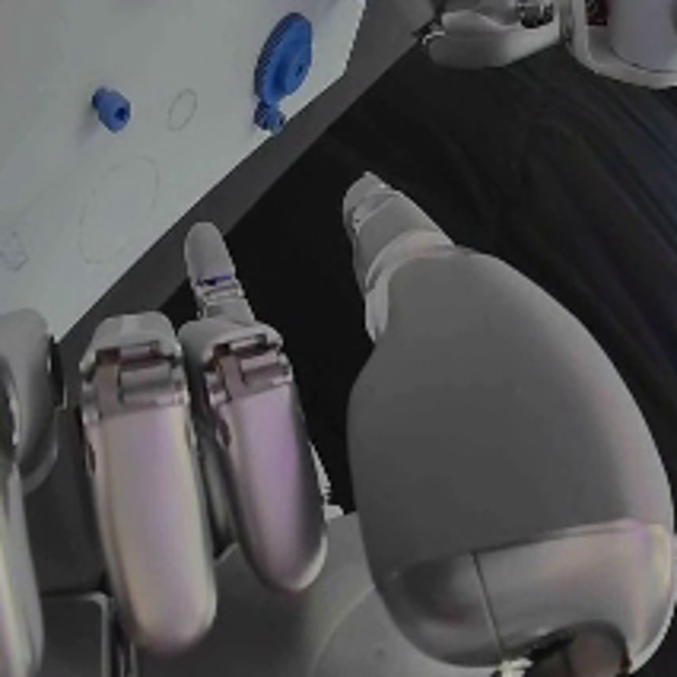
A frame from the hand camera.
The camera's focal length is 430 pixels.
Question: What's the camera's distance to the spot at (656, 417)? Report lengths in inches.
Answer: 33.7

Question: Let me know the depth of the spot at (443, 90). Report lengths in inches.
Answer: 43.5

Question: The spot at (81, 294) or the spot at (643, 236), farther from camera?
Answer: spot at (643, 236)

